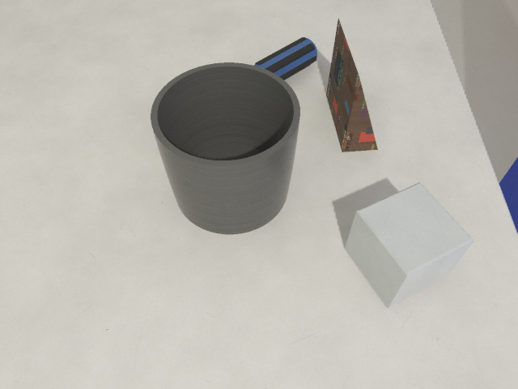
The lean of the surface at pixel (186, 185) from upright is 2°.
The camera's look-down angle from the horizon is 53°.
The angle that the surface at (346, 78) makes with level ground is 90°.
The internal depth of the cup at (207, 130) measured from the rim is 7 centimetres.
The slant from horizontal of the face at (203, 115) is 87°.
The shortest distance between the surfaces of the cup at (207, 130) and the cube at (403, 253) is 5 centimetres.
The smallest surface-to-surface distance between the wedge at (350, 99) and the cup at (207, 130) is 4 centimetres.
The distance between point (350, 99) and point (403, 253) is 11 centimetres.
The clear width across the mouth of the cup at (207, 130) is 8 centimetres.
